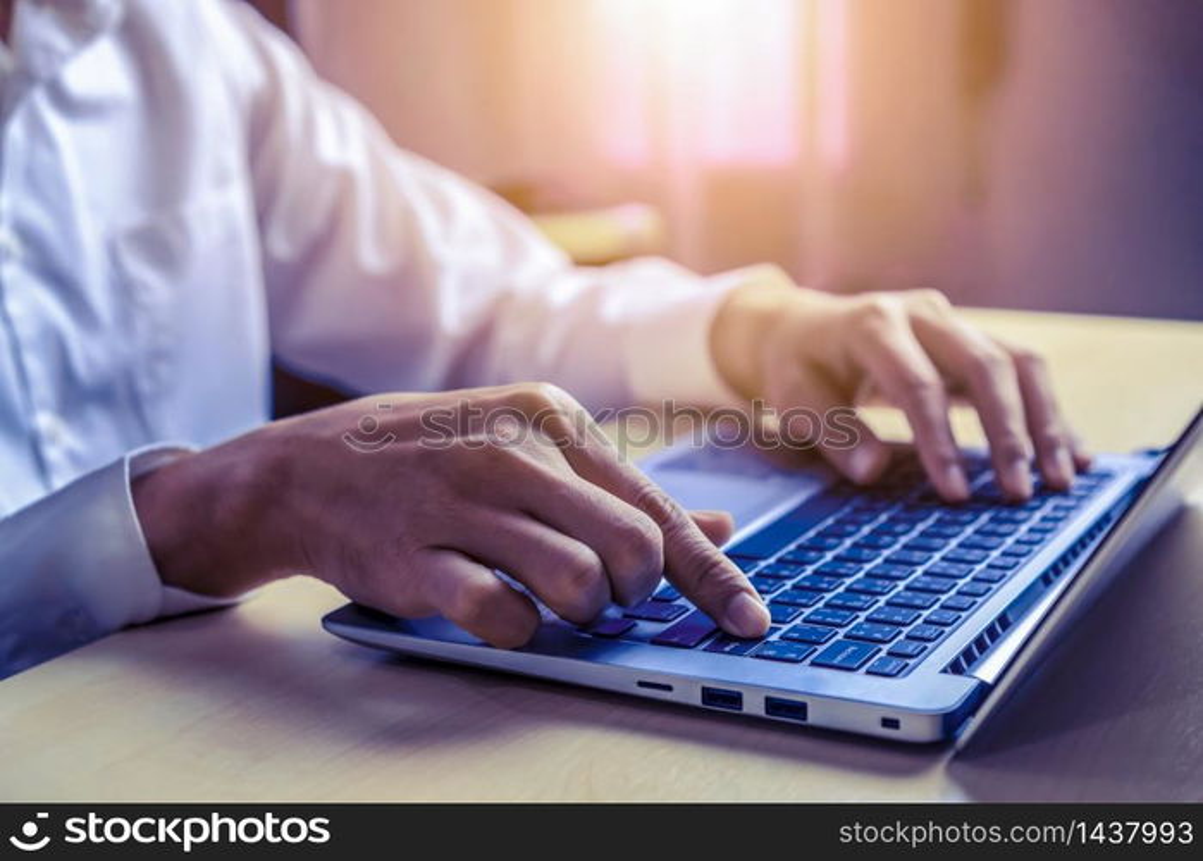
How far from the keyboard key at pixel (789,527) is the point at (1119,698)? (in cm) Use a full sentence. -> The real-world distance between the point at (1119,698) and the keyboard key at pixel (789,527) is approximately 19.5 cm.
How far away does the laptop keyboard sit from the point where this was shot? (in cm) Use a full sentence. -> The depth of the laptop keyboard is 80.7 cm.
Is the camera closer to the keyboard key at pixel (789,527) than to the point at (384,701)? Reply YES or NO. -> NO
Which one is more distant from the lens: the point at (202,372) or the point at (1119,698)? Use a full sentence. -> Of the point at (202,372) and the point at (1119,698), the one sitting further away is the point at (202,372).
